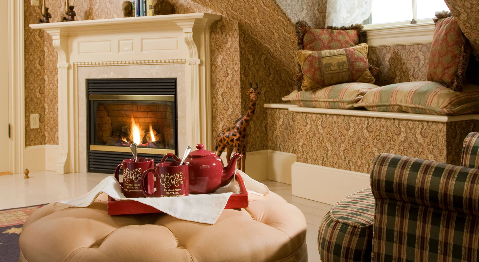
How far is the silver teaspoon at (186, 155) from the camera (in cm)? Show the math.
Edges: (190, 145), (181, 165)
True size across the line of sight: about 6.9 cm
Apparent size = sqrt((190 - 181)^2 + (165 - 145)^2) = 22 px
Focal length: about 440 px
Depth = focal length * true size / apparent size = 440 * 6.9 / 22 = 138.0 cm
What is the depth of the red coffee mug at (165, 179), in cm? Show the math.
Edges: (140, 179), (188, 179)
True size across the line of sight: about 14.5 cm
Apparent size = 188 - 140 = 48 px
Depth = focal length * true size / apparent size = 440 * 14.5 / 48 = 132.9 cm
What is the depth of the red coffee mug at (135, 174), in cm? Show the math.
Edges: (137, 157), (137, 197)
True size across the line of sight: about 12.8 cm
Apparent size = 197 - 157 = 40 px
Depth = focal length * true size / apparent size = 440 * 12.8 / 40 = 140.8 cm
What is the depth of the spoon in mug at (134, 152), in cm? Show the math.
Edges: (133, 142), (134, 161)
True size across the line of sight: about 6.3 cm
Apparent size = sqrt((134 - 133)^2 + (161 - 142)^2) = 19 px
Depth = focal length * true size / apparent size = 440 * 6.3 / 19 = 145.9 cm
